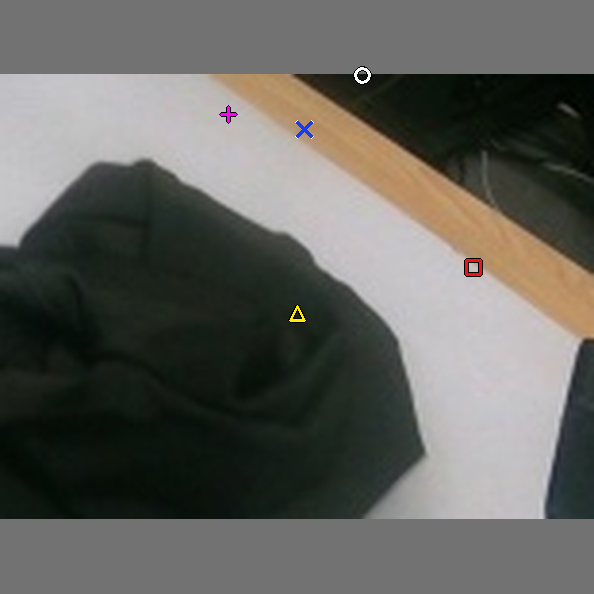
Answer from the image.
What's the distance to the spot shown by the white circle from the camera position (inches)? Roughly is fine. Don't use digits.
Sixty-four inches
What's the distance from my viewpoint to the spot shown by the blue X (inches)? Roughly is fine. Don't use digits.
Twenty-two inches
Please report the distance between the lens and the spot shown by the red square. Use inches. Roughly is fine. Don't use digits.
Eighteen inches
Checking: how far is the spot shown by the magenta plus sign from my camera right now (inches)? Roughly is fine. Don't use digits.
Twenty inches
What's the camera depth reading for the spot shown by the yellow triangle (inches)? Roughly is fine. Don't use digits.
Eleven inches
